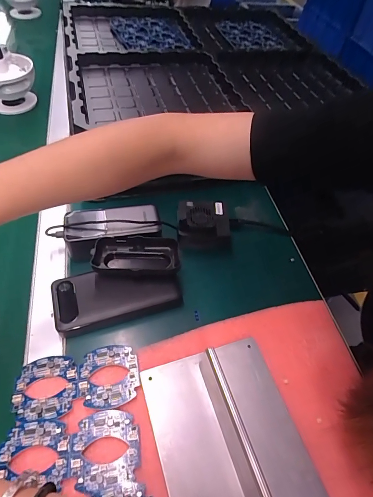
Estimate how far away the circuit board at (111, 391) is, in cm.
33.9
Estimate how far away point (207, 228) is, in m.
0.455
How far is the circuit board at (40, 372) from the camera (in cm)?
32.8
